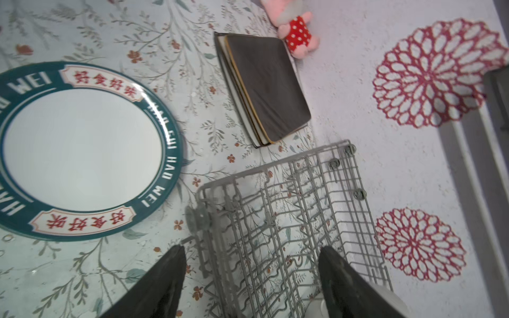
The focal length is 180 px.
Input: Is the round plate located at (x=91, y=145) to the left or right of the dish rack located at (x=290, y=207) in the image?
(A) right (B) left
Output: B
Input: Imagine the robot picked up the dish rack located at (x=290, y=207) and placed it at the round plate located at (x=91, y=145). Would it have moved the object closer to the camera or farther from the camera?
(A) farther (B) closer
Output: B
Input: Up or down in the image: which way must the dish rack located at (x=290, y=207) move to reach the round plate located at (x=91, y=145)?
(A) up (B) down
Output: A
